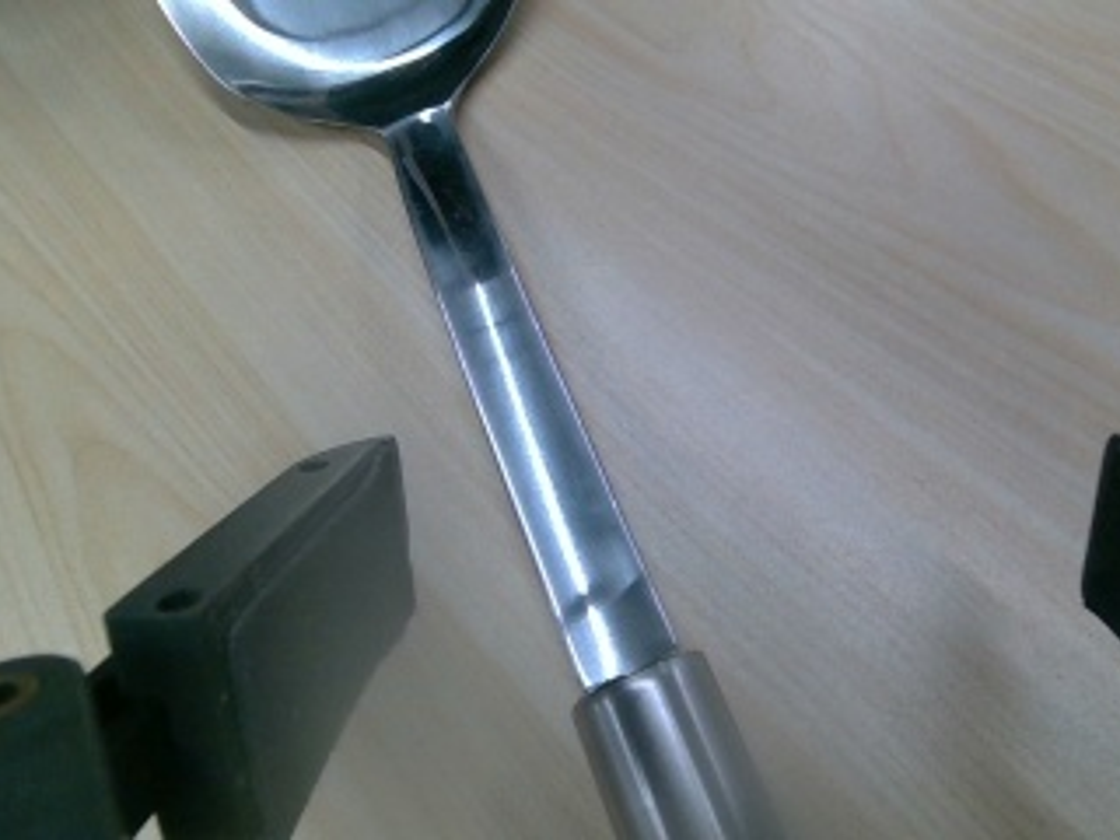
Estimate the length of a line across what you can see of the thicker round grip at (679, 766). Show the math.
Actual size ≈ 2.3 cm
Endpoints: (604, 799), (739, 741)
Apparent size = √((739 − 604)² + (799 − 741)²) = 147 px
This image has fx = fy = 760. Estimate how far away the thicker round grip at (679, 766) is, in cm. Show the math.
Depth = focal length × actual size ÷ apparent size = 760 × 2.3 ÷ 147 = 11.9 cm
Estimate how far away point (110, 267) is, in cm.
18.2
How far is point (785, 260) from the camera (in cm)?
16.0
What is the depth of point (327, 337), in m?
0.166
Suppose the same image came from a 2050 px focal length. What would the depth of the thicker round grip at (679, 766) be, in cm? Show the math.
Depth = focal length × actual size ÷ apparent size = 2050 × 2.3 ÷ 147 = 32.1 cm
